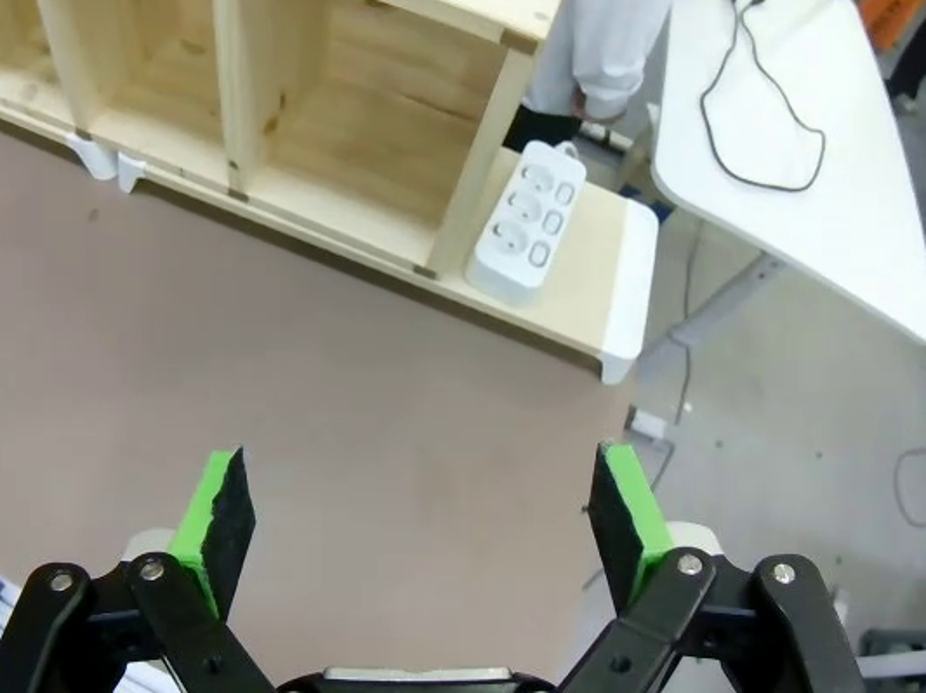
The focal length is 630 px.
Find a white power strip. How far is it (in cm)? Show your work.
Location: (527, 228)
Endpoints: (496, 204), (562, 236)
Size in the image = √((562 − 496)² + (236 − 204)²) = 73 px
True size ≈ 7.0 cm
Depth = focal length × true size ÷ size in the image = 630 × 7.0 ÷ 73 = 60.4 cm
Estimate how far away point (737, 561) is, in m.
1.449
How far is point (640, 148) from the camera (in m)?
1.934
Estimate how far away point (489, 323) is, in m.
0.627
